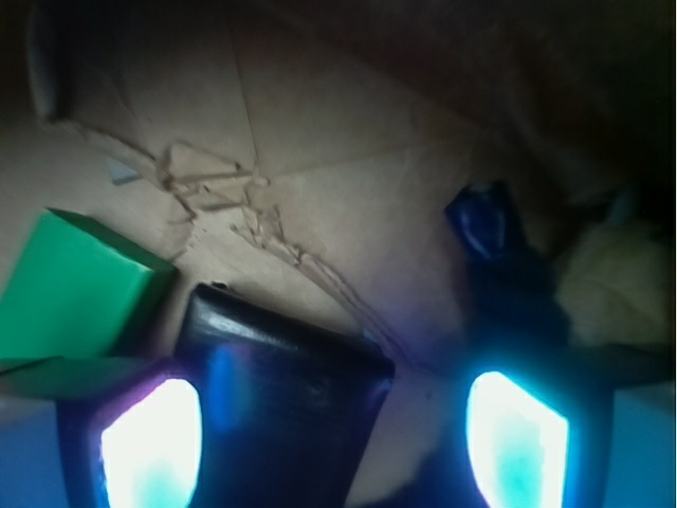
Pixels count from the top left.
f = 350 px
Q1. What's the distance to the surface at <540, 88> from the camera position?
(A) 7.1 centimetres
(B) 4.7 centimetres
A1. A

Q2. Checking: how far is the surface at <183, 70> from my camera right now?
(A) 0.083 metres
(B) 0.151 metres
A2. A

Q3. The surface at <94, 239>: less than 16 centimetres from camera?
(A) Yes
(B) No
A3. A

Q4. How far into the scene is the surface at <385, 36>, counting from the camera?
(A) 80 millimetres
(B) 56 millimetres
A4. A

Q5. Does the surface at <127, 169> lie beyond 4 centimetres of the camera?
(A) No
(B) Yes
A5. B

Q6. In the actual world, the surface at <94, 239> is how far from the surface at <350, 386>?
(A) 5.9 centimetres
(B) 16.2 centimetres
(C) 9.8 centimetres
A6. A

